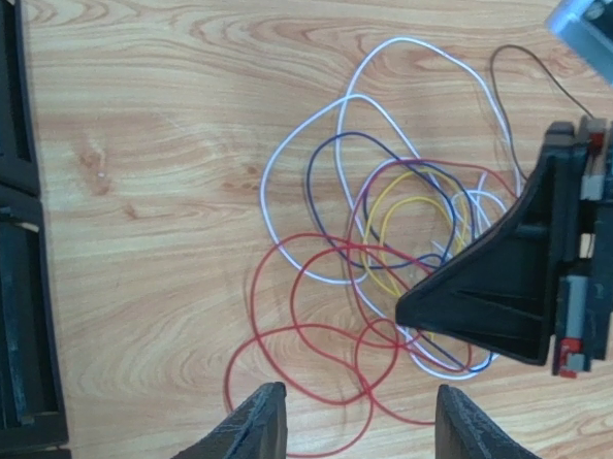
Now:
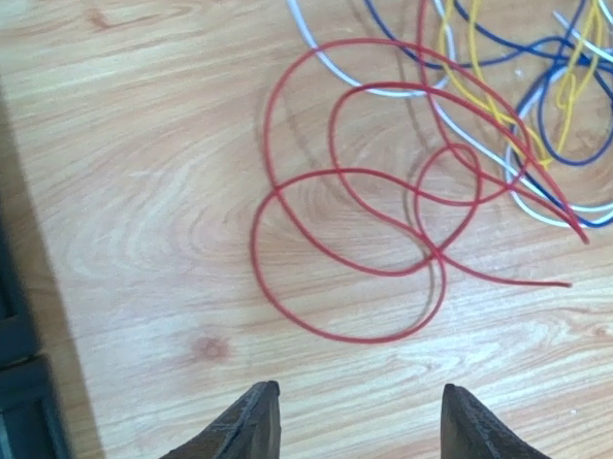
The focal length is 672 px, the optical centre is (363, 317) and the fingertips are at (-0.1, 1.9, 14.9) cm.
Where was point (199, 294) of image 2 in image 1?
[183, 416]
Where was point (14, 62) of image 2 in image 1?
[65, 234]
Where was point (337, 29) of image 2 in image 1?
[296, 236]
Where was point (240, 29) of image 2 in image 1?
[230, 229]
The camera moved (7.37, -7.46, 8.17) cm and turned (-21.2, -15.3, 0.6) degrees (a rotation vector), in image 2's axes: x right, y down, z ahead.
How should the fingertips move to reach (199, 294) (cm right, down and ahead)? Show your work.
Match in image 1: (183, 416)
Lens distortion: small
With the camera's turn undone = (183, 416) rotated by (21.2, 15.3, -0.6) degrees = (367, 164)
Parallax in x = 367 - 199 = 168 px
Pixels from centre = 367 - 363 = 4 px
Depth = (focal length × move right - pixels from centre × move ahead) / parallax = (672 × 7.37 - 4 × 8.17) / 168 = (4952.64 - 32.68) / 168 = 4919.96 / 168 = 29.3 cm
Right of the camera = (x - centre x) × depth / focal length = (199 - 363) × 29.3 / 672 = -7.2 cm
Down from the camera = (y - centre y) × depth / focal length = (294 - 317) × 29.3 / 672 = -1.0 cm
From the fingertips = (right, down, depth) - fingertips = (-7.2, -1.0, 29.3) - (-0.1, 1.9, 14.9) = (-7.1, -2.9, 14.4) cm
Would closing now pinch that exact spot? no
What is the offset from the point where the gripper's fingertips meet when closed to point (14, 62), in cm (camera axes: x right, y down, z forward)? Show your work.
Match in image 1: (65, 234)
Lens distortion: small
With the camera's turn undone = (65, 234) rotated by (21.2, 15.3, -0.6) degrees = (239, -23)
Parallax in x = 239 - 14 = 225 px
Pixels from centre = 239 - 363 = -124 px
Depth = (focal length × move right - pixels from centre × move ahead) / parallax = (672 × 7.37 - (-124) × 8.17) / 225 = (4952.64 - (-1013.08)) / 225 = 5965.72 / 225 = 26.5 cm
Right of the camera ≈ -13.9 cm
Down from the camera ≈ -10.2 cm
From the fingertips = (right, down, depth) - fingertips = (-13.9, -10.2, 26.5) - (-0.1, 1.9, 14.9) = (-13.8, -12.1, 11.6) cm
Would closing now pinch that exact spot? no
